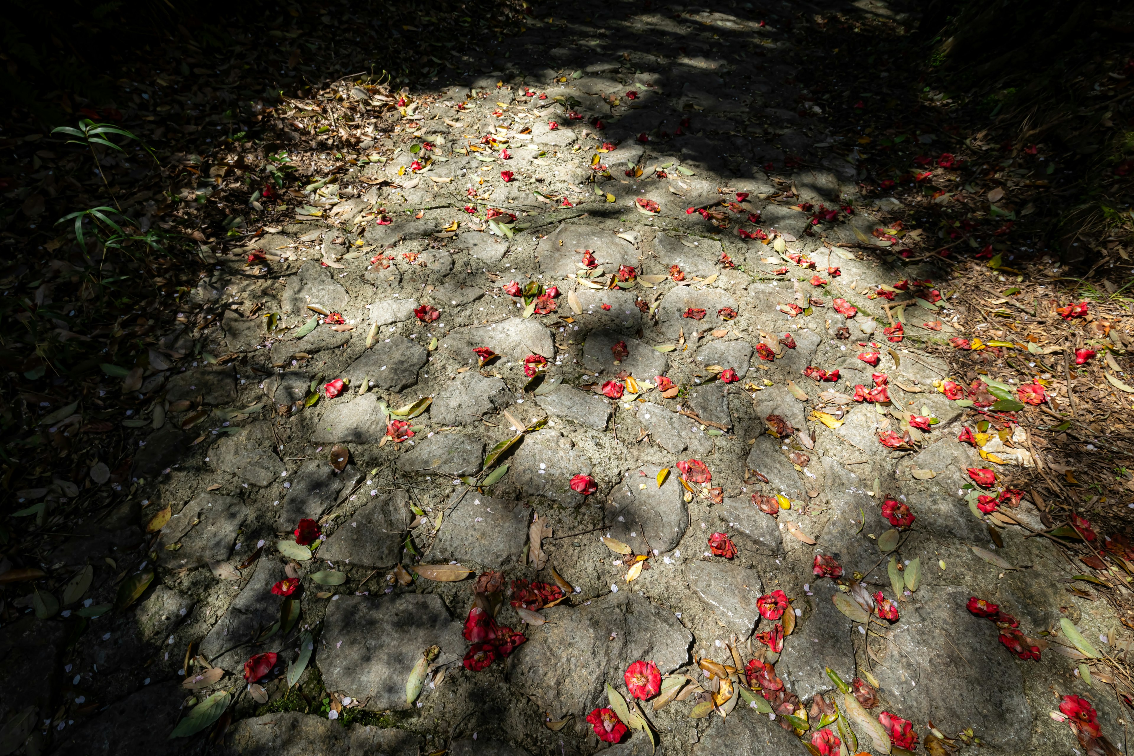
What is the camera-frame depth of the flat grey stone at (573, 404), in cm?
235.7
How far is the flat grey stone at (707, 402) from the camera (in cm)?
240.4
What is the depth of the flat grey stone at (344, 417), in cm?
229.7
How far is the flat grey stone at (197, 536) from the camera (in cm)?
195.7
